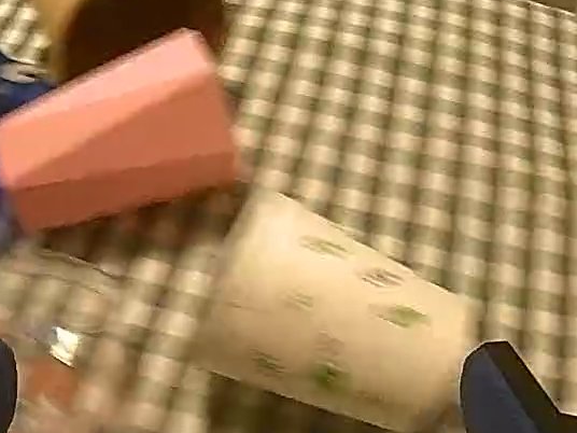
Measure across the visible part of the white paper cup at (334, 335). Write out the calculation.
Actual span: about 5.5 cm
Opposite edges: (307, 402), (370, 248)
Span in the image = sqrt((370 - 307)^2 + (402 - 248)^2) = 166 px
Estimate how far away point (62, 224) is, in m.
0.273
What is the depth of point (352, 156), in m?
0.311
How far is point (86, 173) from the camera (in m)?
0.254
